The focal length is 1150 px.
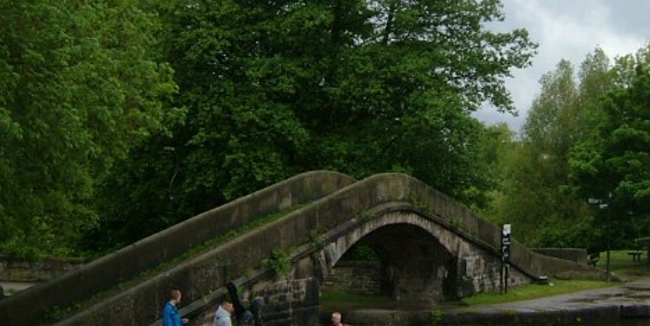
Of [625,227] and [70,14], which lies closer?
[70,14]

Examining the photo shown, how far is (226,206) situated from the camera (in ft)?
77.7

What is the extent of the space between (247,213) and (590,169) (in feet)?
62.7

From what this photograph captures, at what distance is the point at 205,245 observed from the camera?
2269cm

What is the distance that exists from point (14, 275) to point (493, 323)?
16363 mm

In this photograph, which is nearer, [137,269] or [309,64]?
[137,269]

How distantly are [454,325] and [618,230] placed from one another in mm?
23512

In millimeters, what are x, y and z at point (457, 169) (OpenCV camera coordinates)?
(3933, 191, 34084)

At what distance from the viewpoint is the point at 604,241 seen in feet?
161

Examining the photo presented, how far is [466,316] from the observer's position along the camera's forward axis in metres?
27.7

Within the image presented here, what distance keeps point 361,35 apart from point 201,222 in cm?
1321

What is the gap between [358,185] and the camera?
2537 cm

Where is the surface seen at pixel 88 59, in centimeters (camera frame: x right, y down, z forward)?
(-370, -164, 1849)

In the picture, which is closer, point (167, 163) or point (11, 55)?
point (11, 55)

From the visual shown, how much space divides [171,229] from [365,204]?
16.7 ft

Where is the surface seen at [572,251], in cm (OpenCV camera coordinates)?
(843, 303, 3872)

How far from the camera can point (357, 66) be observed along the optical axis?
32129 millimetres

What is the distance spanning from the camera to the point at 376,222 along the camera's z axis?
85.0ft

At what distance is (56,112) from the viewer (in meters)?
16.9

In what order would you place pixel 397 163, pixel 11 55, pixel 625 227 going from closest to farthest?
pixel 11 55
pixel 397 163
pixel 625 227

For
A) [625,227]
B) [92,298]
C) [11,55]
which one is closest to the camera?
[11,55]

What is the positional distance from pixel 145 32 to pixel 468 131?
1086cm

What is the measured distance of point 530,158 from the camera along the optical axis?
5344 centimetres
